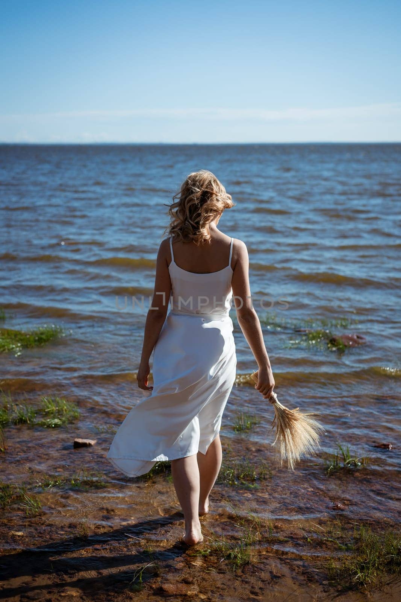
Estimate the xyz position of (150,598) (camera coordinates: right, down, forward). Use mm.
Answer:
(-256, 1510, 2684)

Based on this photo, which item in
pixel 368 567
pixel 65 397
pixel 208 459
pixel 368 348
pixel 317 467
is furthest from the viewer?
pixel 368 348

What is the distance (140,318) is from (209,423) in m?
5.36

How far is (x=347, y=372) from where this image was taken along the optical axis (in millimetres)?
6234

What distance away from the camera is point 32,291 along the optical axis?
9820mm

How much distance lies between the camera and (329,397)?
562cm

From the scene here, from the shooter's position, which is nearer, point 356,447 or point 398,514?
point 398,514

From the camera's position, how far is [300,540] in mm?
3191

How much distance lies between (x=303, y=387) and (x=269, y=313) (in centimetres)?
289

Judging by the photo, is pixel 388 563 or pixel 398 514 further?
pixel 398 514

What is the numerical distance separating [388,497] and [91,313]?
19.2ft

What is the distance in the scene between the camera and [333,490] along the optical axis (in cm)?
379

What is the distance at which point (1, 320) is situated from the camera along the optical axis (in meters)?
8.16

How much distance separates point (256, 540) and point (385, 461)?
155 cm

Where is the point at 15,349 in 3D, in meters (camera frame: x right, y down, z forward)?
(-2.41, 0.63, 6.86)

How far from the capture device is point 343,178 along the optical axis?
114ft

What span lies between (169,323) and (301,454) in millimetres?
1903

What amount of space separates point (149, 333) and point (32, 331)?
4.85m

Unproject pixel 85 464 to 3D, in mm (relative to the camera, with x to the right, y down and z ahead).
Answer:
(-897, 1274, 4125)

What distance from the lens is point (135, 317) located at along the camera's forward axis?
28.0 feet

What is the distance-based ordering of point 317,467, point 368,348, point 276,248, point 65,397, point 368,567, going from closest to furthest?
point 368,567
point 317,467
point 65,397
point 368,348
point 276,248

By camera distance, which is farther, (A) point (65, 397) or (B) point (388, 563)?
(A) point (65, 397)

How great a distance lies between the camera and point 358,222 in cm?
1709
